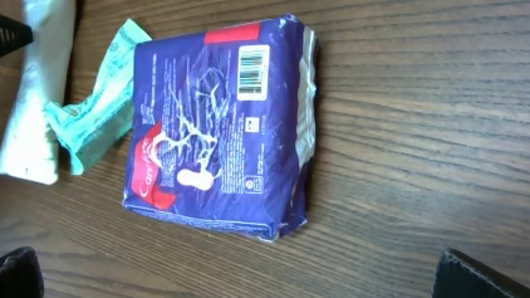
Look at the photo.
Question: Edge to edge, how wide is the purple pack located at [222, 81], in cm? Leave out the unit.
Answer: 12.2

Question: I want to know how far the white tube located at [28, 154] is from the camera. Measure in cm. Leave out the unit.
Answer: 37.2

